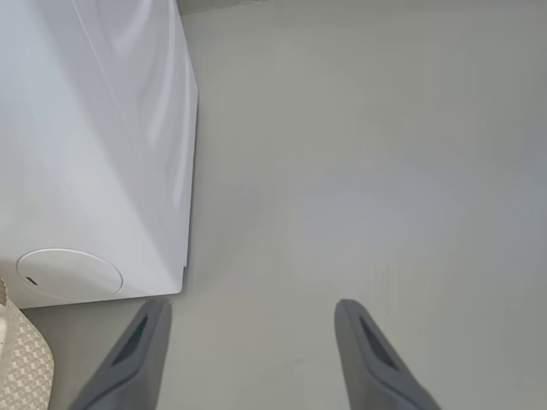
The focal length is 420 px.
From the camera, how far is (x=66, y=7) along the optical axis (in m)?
0.270

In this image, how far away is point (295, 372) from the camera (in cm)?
40.6

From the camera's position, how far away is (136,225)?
0.369 metres

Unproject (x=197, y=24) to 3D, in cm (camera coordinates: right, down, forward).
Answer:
(-17.5, -41.6, 97.9)

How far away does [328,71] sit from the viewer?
2.593 feet

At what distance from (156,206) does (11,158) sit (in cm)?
14.5

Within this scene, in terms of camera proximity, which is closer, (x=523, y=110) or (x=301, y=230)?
(x=301, y=230)

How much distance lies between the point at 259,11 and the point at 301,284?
75.0 cm

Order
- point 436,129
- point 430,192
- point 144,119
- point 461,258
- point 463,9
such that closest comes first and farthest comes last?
point 144,119 → point 461,258 → point 430,192 → point 436,129 → point 463,9

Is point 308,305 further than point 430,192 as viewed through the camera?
No

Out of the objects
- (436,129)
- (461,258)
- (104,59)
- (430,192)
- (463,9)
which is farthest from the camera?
(463,9)

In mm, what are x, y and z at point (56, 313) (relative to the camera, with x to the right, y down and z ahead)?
(-267, 135, 480)

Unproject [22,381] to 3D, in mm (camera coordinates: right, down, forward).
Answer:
(-240, 170, 361)

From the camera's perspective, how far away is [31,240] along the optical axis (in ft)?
1.216

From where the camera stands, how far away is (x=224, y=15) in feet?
3.258

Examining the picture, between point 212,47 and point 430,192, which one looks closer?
point 430,192

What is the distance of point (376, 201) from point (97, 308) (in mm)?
383

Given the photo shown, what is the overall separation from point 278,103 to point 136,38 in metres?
0.354

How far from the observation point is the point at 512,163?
578mm

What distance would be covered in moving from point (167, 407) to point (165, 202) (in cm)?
21.6

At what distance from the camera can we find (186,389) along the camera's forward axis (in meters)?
0.404

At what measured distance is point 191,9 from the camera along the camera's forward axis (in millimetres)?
932

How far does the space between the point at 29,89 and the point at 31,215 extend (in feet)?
0.437
